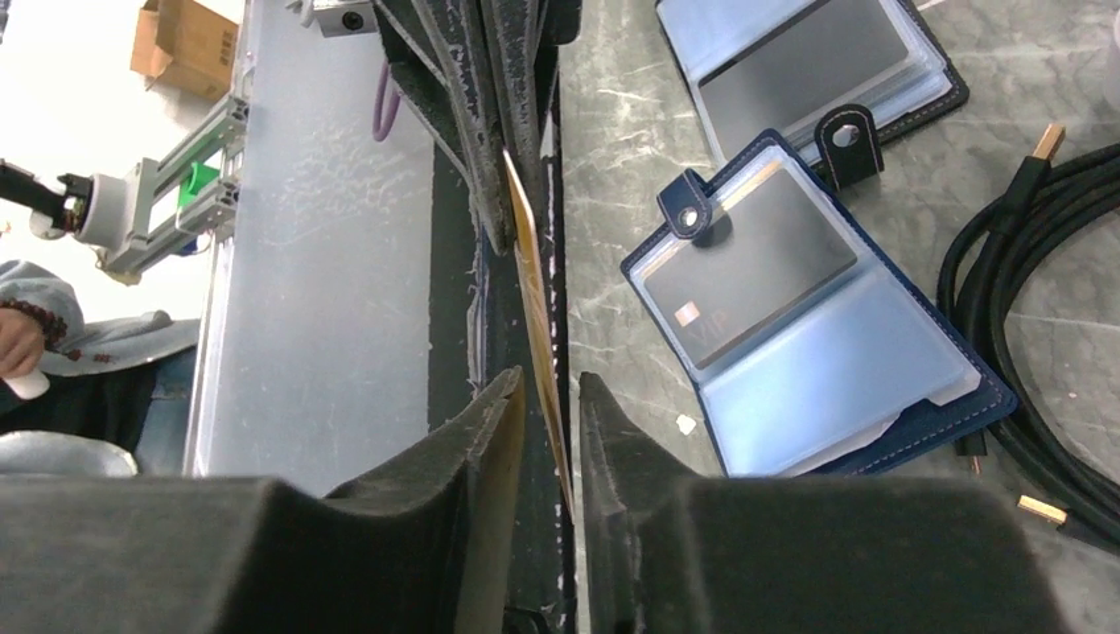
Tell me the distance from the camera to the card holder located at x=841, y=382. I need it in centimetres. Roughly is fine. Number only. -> 22
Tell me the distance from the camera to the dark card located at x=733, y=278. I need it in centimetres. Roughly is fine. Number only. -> 26
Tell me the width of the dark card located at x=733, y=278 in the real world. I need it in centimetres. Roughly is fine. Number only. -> 5
